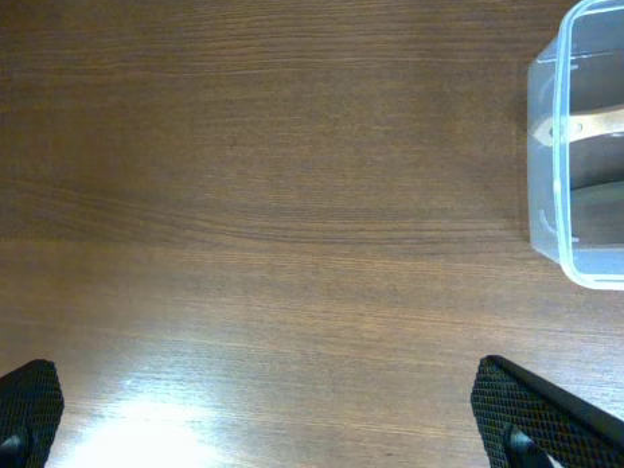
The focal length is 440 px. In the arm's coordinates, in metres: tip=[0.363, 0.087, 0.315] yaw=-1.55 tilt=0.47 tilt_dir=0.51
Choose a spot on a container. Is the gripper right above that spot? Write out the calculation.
Container: pixel (613, 180)
Where the gripper would land: (350, 248)
Error right in the image ≈ 0.214 m
Error up in the image ≈ 0.063 m
Image right, in the arm's axes = (cos(yaw), sin(yaw)) = (cos(-1.55), sin(-1.55)) = (0.021, -1.000)
Image up, in the arm's axes = (-sin(yaw), cos(yaw)) = (1.000, 0.021)
Move = error right × image right + error up × image up = 0.214 × (0.021, -1.000) + 0.063 × (1.000, 0.021) = (0.067, -0.213) m
Target = tip + move = (0.363, 0.087) + (0.067, -0.213) = (0.430, -0.126) m
Distance to move = √(0.067² + (-0.213)²) = 0.223 m
Lined up (within 0.02 m)? 0.223 ≥ 0.02, so no
